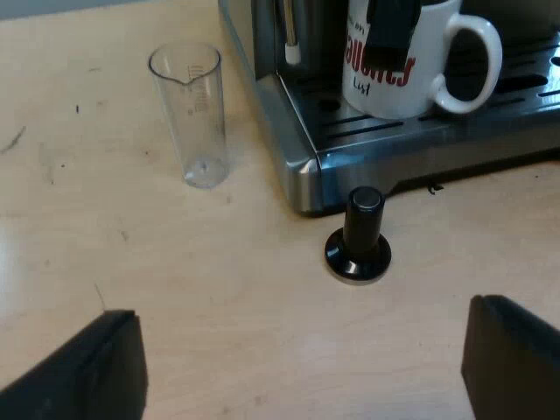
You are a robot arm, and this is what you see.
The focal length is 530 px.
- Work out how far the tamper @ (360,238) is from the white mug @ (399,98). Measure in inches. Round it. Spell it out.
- five inches
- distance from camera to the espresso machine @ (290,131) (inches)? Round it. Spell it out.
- seventeen inches
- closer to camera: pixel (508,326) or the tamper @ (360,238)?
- pixel (508,326)
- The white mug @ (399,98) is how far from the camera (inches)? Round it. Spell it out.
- sixteen inches
